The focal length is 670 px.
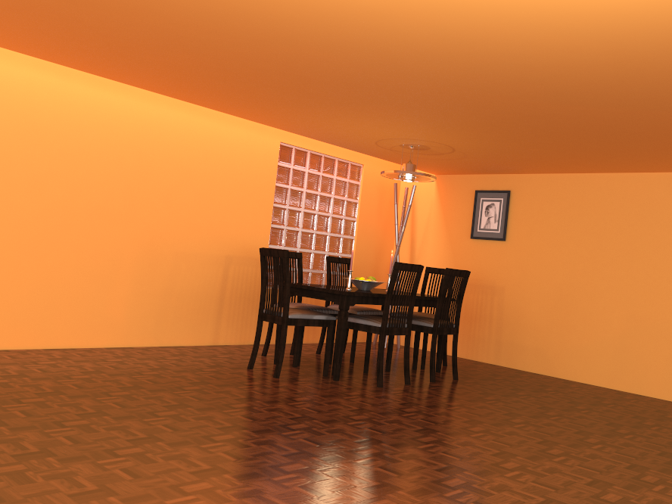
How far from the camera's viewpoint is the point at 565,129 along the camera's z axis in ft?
13.4

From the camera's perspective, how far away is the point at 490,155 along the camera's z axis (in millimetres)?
5211

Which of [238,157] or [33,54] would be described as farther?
[238,157]

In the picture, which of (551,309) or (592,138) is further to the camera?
(551,309)

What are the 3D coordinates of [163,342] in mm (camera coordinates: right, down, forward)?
(-1271, 667, 4986)

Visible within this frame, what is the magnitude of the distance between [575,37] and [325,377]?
2673 millimetres

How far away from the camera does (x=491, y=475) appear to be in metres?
2.61

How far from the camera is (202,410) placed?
10.4 ft

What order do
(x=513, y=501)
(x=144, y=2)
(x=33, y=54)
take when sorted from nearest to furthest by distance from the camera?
(x=513, y=501) → (x=144, y=2) → (x=33, y=54)

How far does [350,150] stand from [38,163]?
2.91 meters

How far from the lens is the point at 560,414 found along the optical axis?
400cm

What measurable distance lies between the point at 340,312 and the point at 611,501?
2.17m

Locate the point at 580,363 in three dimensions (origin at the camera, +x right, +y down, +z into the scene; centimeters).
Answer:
(199, 91, 544)

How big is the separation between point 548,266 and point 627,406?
1489 millimetres

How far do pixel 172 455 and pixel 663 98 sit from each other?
8.95 feet

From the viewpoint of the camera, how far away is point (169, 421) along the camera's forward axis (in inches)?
115

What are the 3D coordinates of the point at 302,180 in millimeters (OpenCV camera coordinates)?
(-296, -629, 5900)

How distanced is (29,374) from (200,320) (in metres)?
1.76

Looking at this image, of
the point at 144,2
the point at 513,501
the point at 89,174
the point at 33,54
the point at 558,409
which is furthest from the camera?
the point at 89,174

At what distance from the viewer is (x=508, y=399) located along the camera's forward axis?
4288 millimetres

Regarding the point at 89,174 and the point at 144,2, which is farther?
the point at 89,174

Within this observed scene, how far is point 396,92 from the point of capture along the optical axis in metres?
3.65

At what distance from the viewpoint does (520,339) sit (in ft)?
19.1
